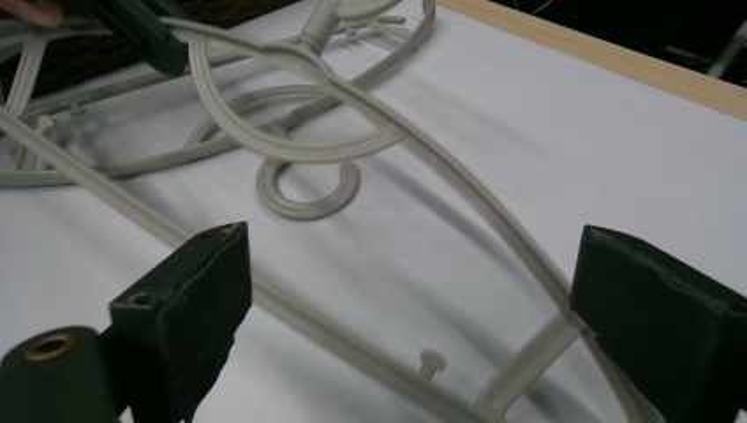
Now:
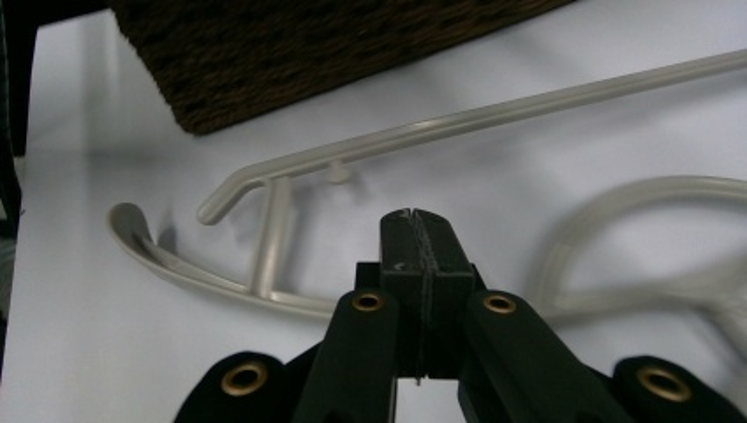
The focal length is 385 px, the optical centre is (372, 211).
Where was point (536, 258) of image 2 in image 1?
[199, 137]
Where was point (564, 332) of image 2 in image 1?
[206, 163]
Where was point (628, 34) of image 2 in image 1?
[287, 30]
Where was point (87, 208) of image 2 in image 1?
out of view
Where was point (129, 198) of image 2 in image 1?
out of view
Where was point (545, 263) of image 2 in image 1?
[203, 138]
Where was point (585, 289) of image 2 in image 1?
[221, 144]
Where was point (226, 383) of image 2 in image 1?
on the gripper
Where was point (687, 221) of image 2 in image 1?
[282, 109]
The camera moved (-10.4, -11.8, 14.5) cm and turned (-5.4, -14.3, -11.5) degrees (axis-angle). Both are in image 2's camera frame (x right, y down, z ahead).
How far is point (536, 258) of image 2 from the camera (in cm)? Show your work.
In image 1: (199, 137)
Lens distortion: small
With the camera's turn undone = (199, 137) rotated by (5.4, 14.3, 11.5) degrees = (322, 83)
Disparity in x = 322 - 536 = -214 px
Pixels from centre = 322 - 372 = -50 px
Depth = (focal length * move right - pixels from centre * move ahead) / disparity = (385 * (-10.4) - (-50) * 14.5) / (-214) = (-4004 - (-725)) / (-214) = -3279 / (-214) = 15.3 cm
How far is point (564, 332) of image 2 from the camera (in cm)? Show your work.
In image 1: (206, 163)
Lens distortion: small
With the camera's turn undone = (206, 163) rotated by (5.4, 14.3, 11.5) degrees = (324, 109)
Disparity in x = 324 - 564 = -240 px
Pixels from centre = 324 - 372 = -48 px
Depth = (focal length * move right - pixels from centre * move ahead) / disparity = (385 * (-10.4) - (-48) * 14.5) / (-240) = (-4004 - (-696)) / (-240) = -3308 / (-240) = 13.8 cm
